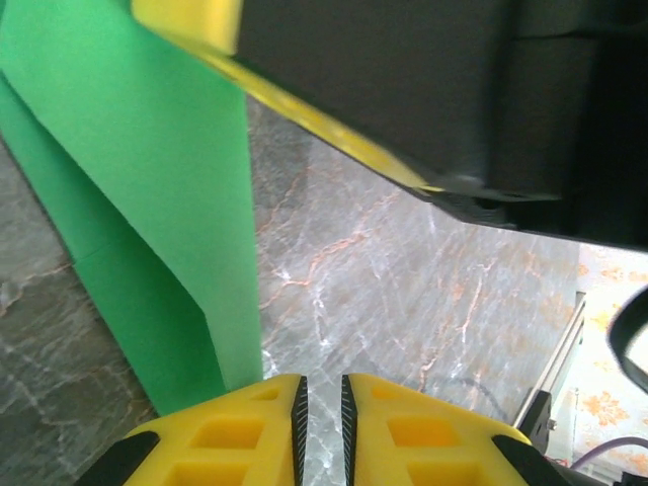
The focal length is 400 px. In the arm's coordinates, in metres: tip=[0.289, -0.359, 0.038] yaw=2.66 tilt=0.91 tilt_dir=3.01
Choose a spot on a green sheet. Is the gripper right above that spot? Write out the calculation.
Green sheet: at (138, 176)
Spot straight below the gripper: (259, 363)
Gap right in the image ~ -0.029 m
Gap up in the image ~ 0.050 m
Image right, in the arm's axes = (cos(yaw), sin(yaw)) = (cos(2.66), sin(2.66)) = (-0.886, 0.463)
Image up, in the arm's axes = (-sin(yaw), cos(yaw)) = (-0.463, -0.886)
Move = gap right * image right + gap up * image up = -0.029 * (-0.886, 0.463) + 0.050 * (-0.463, -0.886) = (0.003, -0.058) m
Goal = tip + move = (0.289, -0.359) + (0.003, -0.058) = (0.292, -0.417) m
Distance to move = sqrt(0.003**2 + (-0.058)**2) = 0.058 m
Lined up (within 0.02 m)? 0.058 >= 0.02, so no
